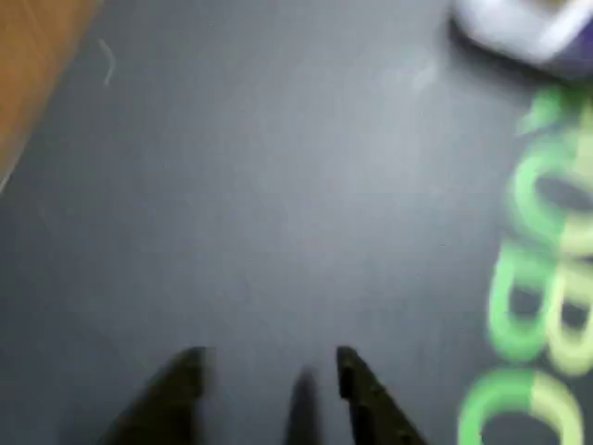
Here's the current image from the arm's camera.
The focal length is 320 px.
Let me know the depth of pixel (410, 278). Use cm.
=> I'd estimate 12.3 centimeters.
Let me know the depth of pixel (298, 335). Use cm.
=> I'd estimate 12.1 centimeters.
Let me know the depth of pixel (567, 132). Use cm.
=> I'd estimate 13.8 centimeters.
